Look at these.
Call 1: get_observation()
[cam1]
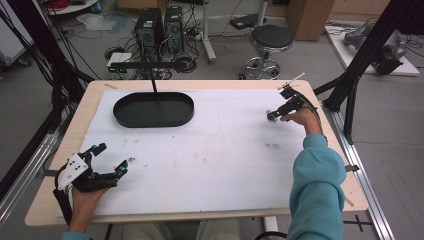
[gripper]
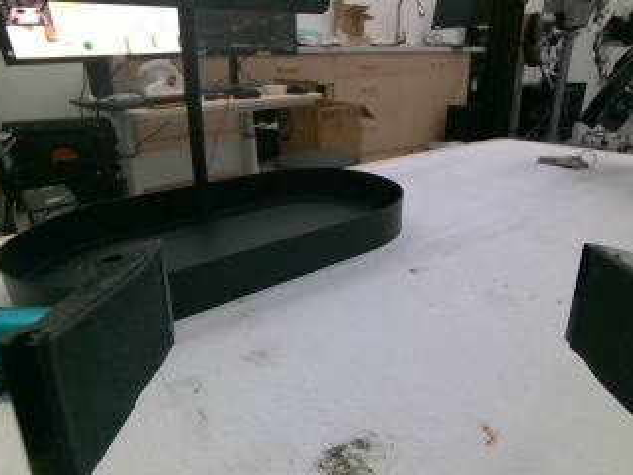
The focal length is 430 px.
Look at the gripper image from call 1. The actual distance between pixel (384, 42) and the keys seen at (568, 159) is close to 9.9 feet.
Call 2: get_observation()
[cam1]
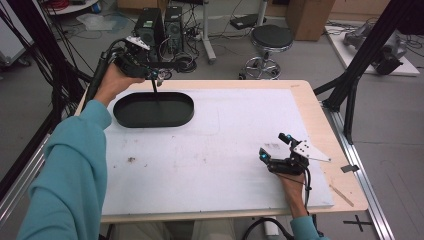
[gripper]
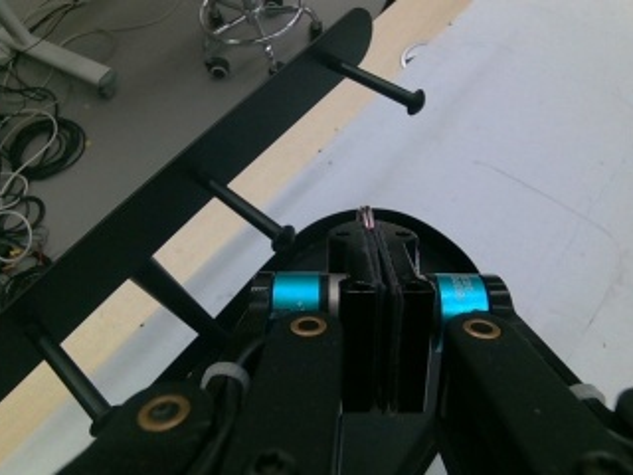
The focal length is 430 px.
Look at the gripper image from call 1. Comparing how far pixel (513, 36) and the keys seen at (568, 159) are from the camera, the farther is pixel (513, 36).
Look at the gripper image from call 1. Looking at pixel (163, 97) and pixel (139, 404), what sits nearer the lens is pixel (139, 404).
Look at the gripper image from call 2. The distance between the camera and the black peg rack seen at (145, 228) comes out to 0.5 feet.
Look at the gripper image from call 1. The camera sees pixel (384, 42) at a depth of 10.6 feet.
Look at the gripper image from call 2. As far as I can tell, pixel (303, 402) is 0.2 feet from the camera.
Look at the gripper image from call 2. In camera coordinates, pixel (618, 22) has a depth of 1.3 feet.
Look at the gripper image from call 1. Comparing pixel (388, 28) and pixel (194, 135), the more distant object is pixel (388, 28).
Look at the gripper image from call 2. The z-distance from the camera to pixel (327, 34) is 0.5 feet.
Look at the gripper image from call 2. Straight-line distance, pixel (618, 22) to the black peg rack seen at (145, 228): 1.6 feet.
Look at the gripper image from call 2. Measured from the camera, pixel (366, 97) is 1.3 feet away.
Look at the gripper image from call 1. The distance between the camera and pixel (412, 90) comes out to 10.5 feet.
